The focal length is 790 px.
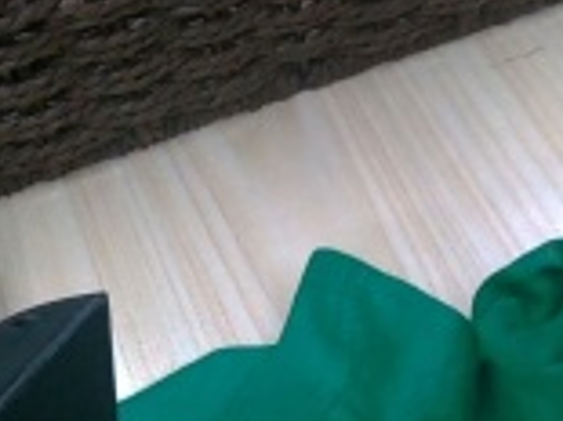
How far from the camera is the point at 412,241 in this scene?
0.208 m

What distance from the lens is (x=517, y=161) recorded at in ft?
0.719

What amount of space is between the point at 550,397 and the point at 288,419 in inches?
2.24

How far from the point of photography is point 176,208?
0.223 meters

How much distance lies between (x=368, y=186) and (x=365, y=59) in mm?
42

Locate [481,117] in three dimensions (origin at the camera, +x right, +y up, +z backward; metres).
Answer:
(0.059, 0.027, -0.229)

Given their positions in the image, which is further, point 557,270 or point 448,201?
point 448,201

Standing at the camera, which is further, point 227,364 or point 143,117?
point 143,117

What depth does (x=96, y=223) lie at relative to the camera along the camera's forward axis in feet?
0.731

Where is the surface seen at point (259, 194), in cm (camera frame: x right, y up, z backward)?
(-0.5, 0.4, -22.3)

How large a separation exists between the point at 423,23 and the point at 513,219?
0.065 meters

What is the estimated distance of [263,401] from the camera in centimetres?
17.8

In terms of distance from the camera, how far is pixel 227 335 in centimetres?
19.9

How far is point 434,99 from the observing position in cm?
23.5

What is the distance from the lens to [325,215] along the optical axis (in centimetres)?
21.6

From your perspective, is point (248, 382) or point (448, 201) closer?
point (248, 382)

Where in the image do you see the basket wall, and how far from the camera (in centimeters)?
(132, 5), 19.2 centimeters

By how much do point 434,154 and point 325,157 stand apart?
0.102ft
